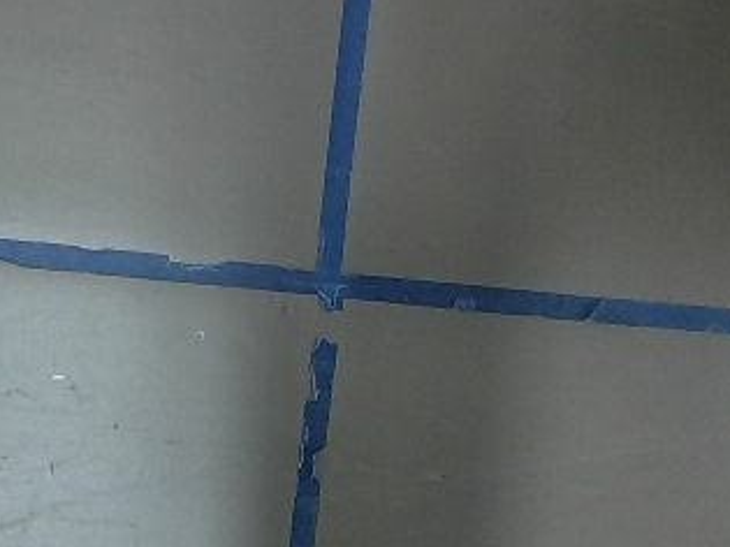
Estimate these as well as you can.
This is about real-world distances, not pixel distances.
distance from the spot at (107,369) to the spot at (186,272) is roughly 49 mm
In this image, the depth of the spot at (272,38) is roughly 399 mm.
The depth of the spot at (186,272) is 405 mm.
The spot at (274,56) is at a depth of 400 mm.
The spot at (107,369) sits 406 mm from the camera.
